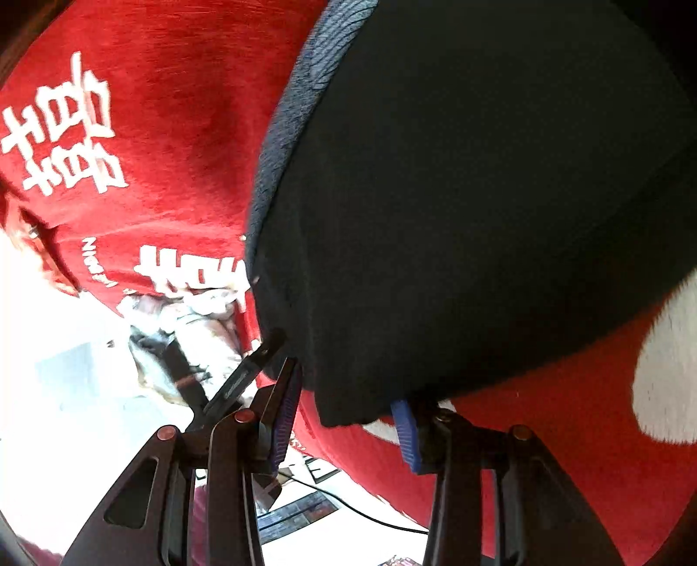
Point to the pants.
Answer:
[478,195]

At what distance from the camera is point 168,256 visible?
1.624 feet

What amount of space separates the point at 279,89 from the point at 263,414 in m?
0.246

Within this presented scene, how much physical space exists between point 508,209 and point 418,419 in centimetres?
7.2

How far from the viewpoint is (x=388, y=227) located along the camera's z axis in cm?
10.9

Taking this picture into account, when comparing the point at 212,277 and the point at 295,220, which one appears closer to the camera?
the point at 295,220

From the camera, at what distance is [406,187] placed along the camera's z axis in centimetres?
9.6

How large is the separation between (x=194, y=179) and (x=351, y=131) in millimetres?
268

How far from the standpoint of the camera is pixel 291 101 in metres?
0.121

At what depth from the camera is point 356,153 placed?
111mm

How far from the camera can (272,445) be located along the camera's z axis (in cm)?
7.1

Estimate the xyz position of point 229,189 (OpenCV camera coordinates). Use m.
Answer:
(-0.155, -0.147, 0.329)

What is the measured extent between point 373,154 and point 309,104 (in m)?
0.055

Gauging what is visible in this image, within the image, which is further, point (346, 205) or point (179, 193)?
point (179, 193)

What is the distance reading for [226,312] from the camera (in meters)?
0.674

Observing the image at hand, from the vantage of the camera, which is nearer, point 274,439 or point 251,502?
point 251,502

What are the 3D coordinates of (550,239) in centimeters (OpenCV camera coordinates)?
(6.1, -1.6, 6.0)

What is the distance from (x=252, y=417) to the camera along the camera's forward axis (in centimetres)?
7.8
